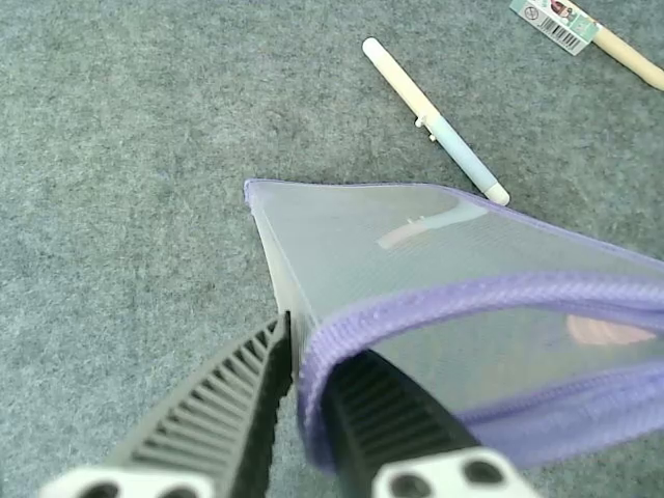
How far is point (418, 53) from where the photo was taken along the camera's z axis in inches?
10.64

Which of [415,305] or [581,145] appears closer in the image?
[415,305]

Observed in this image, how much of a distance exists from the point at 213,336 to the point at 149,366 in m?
0.035

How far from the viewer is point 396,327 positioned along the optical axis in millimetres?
102

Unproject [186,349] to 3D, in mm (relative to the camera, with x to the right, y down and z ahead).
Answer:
(-71, 54, 246)

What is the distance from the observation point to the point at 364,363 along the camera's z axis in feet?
0.368

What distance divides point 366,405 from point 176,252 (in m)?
0.181

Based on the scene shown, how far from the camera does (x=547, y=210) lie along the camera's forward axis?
10.88 inches

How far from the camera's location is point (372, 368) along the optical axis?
0.110 meters

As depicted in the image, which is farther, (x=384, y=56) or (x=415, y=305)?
(x=384, y=56)

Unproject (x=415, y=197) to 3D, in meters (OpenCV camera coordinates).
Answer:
(0.046, -0.024, 0.239)

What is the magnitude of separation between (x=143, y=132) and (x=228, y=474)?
0.220 m

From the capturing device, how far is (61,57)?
0.255 meters

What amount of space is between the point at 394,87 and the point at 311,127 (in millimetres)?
51

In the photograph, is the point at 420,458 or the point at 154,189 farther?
the point at 154,189

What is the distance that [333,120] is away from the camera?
0.871ft

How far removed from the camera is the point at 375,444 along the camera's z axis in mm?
87

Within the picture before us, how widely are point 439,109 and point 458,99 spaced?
1.3 cm

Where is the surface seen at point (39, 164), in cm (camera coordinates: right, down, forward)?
(-15.1, -4.3, 25.3)

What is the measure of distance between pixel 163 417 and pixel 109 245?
0.183 m

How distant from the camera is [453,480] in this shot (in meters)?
0.073
